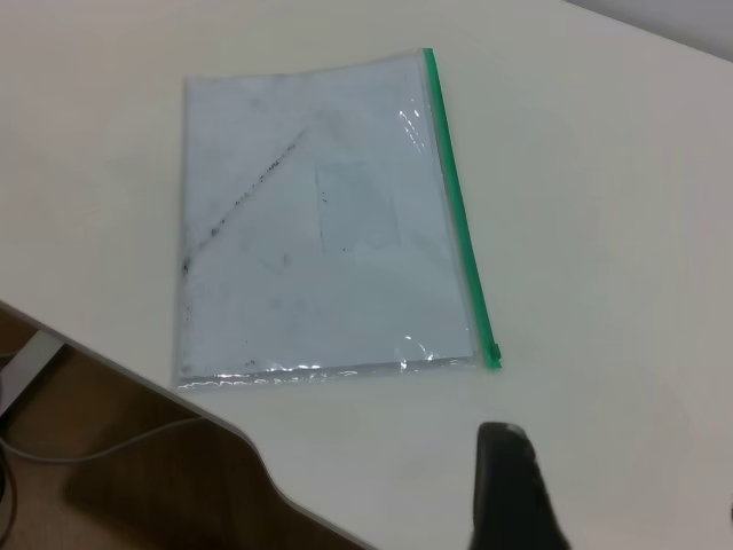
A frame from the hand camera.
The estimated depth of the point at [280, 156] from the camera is 60.5 cm.
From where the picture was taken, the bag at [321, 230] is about 56.6 cm away.
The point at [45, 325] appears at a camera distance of 51.5 cm.
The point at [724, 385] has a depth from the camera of 51.2 cm.
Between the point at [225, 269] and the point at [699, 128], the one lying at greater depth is the point at [699, 128].
